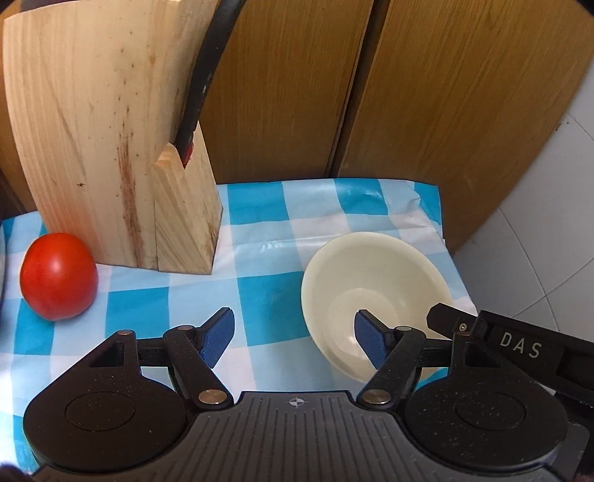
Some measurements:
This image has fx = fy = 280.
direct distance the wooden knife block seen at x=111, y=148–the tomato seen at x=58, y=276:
0.103 meters
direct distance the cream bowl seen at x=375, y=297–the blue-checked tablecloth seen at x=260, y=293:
0.093 meters
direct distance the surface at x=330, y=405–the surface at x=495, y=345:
0.085 meters
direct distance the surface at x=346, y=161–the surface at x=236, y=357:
0.222 meters
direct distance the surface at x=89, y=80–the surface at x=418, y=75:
0.256 meters
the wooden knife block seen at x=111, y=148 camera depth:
0.118 meters
